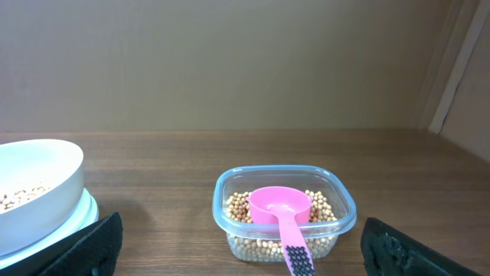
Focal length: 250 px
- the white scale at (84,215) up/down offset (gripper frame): Down by 0.145 m.
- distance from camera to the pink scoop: 0.321 m.
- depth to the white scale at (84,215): 0.307 m.
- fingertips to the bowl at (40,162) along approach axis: 0.225 m.
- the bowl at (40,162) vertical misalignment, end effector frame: Down by 0.103 m.
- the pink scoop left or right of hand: Right.
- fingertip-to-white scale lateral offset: Left by 0.198 m.
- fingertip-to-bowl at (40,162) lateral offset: Left by 0.285 m.
